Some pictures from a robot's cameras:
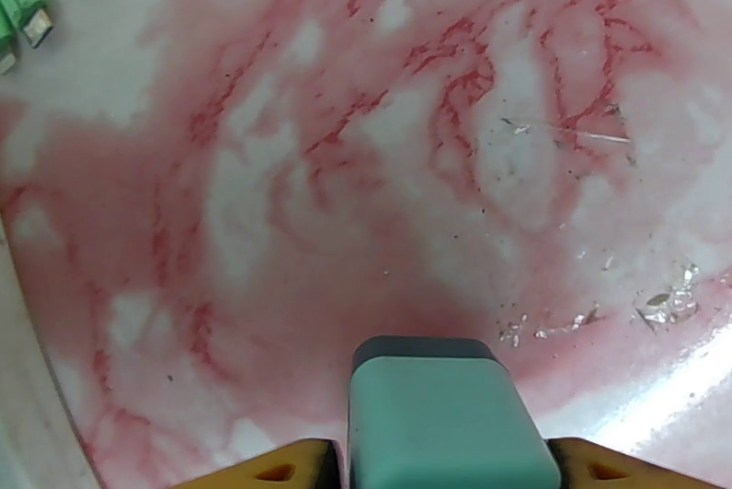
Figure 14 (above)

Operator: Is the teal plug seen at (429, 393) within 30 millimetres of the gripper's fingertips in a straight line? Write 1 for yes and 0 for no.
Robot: 1
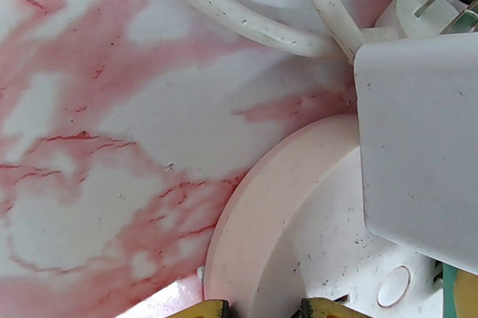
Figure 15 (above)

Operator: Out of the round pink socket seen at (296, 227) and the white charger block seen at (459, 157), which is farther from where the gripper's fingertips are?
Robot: white charger block
